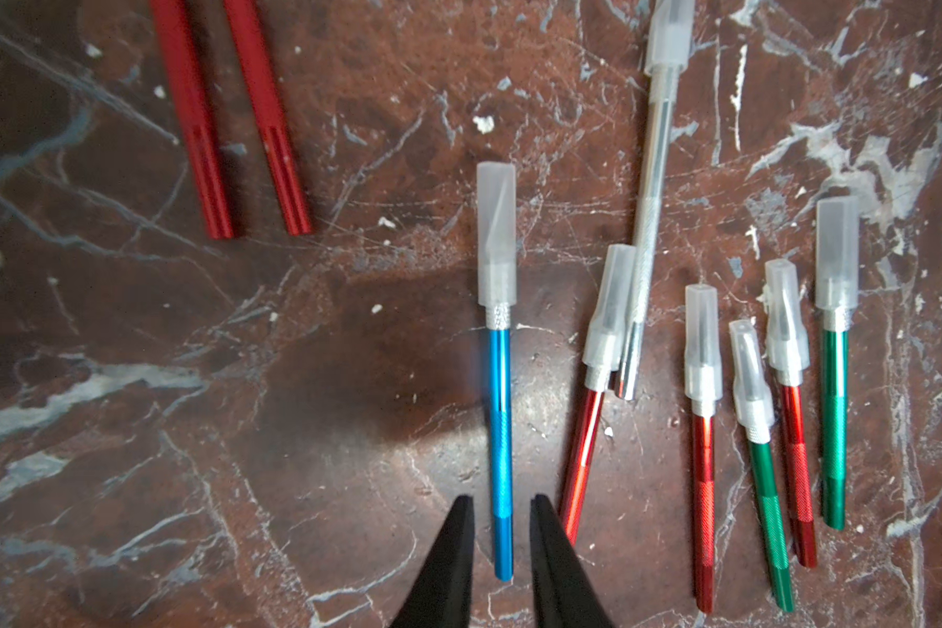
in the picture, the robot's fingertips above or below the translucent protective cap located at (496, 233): Below.
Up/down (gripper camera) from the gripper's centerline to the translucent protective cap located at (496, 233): Up.
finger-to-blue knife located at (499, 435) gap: 30 millimeters.
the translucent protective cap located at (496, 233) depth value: 108 millimeters.
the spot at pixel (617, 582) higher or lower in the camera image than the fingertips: Lower.
